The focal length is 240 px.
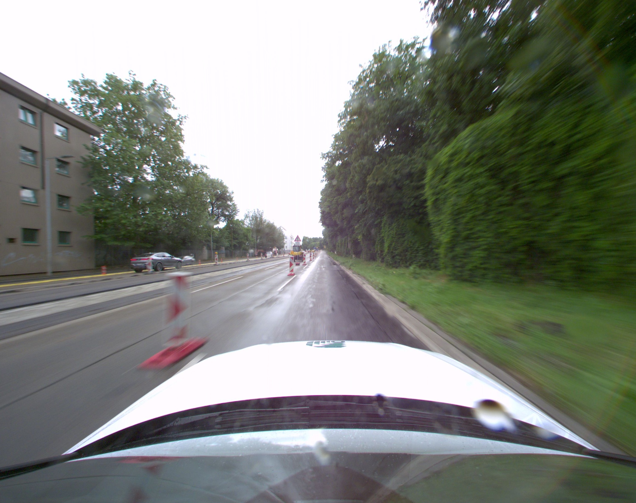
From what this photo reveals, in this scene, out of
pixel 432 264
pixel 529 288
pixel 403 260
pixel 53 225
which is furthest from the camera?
pixel 53 225

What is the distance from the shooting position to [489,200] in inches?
284

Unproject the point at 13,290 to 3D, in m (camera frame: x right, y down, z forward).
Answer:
(-13.96, 1.79, 10.77)

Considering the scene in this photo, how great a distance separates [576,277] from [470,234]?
2.59m

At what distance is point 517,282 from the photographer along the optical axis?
22.2 feet

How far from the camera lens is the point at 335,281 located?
12.3 meters

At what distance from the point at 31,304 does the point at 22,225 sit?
878 inches

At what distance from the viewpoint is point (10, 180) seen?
20550mm

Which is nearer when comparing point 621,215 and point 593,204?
point 621,215

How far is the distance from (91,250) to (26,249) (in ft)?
19.8

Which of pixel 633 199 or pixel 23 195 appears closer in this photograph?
pixel 633 199

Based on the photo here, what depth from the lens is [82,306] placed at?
7.66 meters

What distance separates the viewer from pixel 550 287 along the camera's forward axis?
20.0ft

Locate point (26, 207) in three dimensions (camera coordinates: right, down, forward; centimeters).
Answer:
(-2676, -378, 2155)

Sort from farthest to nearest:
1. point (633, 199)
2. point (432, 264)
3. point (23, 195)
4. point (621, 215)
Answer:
point (23, 195) → point (432, 264) → point (621, 215) → point (633, 199)

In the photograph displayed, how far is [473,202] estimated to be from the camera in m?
7.43

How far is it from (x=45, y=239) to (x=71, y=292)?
21.5 metres

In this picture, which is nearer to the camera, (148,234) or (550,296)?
(550,296)

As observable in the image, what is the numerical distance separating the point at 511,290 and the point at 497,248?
4.55 ft

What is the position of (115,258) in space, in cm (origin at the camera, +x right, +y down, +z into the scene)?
(-2965, 114, 3415)

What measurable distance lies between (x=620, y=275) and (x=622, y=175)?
1958 millimetres

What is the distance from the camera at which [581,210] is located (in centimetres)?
570

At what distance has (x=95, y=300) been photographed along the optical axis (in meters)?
8.47
